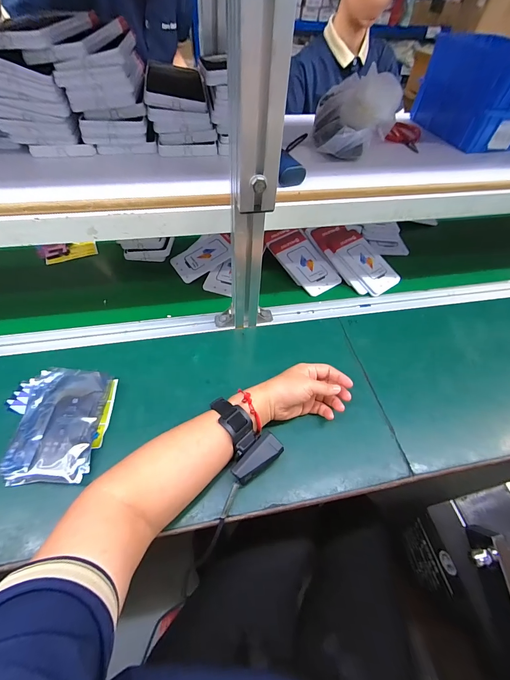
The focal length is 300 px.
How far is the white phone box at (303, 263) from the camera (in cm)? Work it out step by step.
Endpoints: (278, 231), (327, 291)
True span ≈ 16.7 cm
Span in the image = √((327 - 278)² + (291 - 231)²) = 77 px
Distance = focal length · true span / span in the image = 300 · 16.7 / 77 = 65.1 cm
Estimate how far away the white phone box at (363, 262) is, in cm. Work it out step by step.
Endpoints: (337, 229), (391, 288)
True span ≈ 17.5 cm
Span in the image = √((391 - 337)² + (288 - 229)²) = 80 px
Distance = focal length · true span / span in the image = 300 · 17.5 / 80 = 65.6 cm
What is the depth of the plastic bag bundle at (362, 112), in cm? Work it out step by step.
Endpoints: (315, 146), (399, 80)
True span ≈ 16.3 cm
Span in the image = √((399 - 315)² + (146 - 80)²) = 107 px
Distance = focal length · true span / span in the image = 300 · 16.3 / 107 = 45.7 cm
